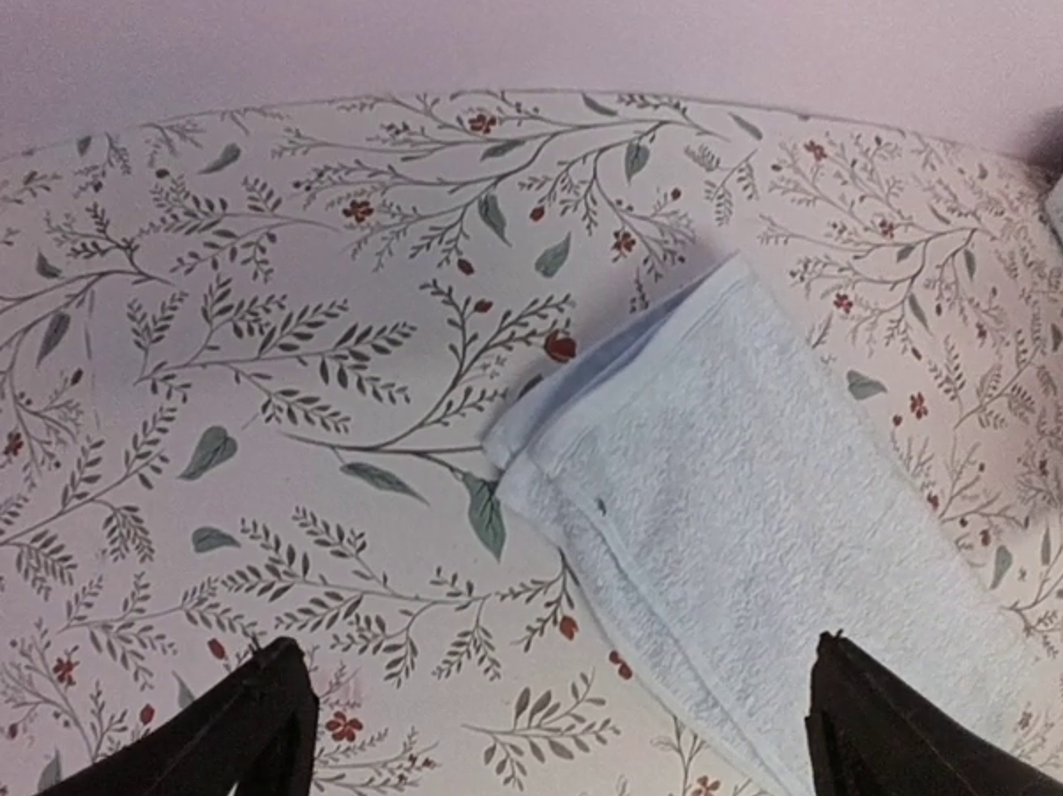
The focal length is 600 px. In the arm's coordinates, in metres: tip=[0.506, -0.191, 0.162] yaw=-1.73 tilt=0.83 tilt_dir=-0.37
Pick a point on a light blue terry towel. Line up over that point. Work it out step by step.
Light blue terry towel: pixel (731, 516)
Where the gripper would land: (481, 627)
Error right in the picture ≈ 0.120 m
Error up in the picture ≈ 0.050 m
Picture right, in the arm's axes = (cos(yaw), sin(yaw)) = (cos(-1.73), sin(-1.73)) = (-0.159, -0.987)
Picture up, in the arm's axes = (-sin(yaw), cos(yaw)) = (0.987, -0.159)
Move = error right × picture right + error up × picture up = 0.120 × (-0.159, -0.987) + 0.050 × (0.987, -0.159) = (0.030, -0.126) m
Target = tip + move = (0.506, -0.191) + (0.030, -0.126) = (0.536, -0.317) m
Length of the move = √(0.030² + (-0.126)²) = 0.130 m
Lined up before moving (within 0.02 m)? 0.130 ≥ 0.02, so no
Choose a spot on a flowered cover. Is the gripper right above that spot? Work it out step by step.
Flowered cover: pixel (276, 311)
Where the gripper would land: (481, 627)
Error right in the picture ≈ -0.105 m
Error up in the picture ≈ 0.139 m
Picture right, in the arm's axes = (cos(yaw), sin(yaw)) = (cos(-1.73), sin(-1.73)) = (-0.159, -0.987)
Picture up, in the arm's axes = (-sin(yaw), cos(yaw)) = (0.987, -0.159)
Move = error right × picture right + error up × picture up = -0.105 × (-0.159, -0.987) + 0.139 × (0.987, -0.159) = (0.154, 0.082) m
Target = tip + move = (0.506, -0.191) + (0.154, 0.082) = (0.660, -0.109) m
Length of the move = √(0.154² + 0.082²) = 0.174 m
Lined up (within 0.02 m)? 0.174 ≥ 0.02, so no
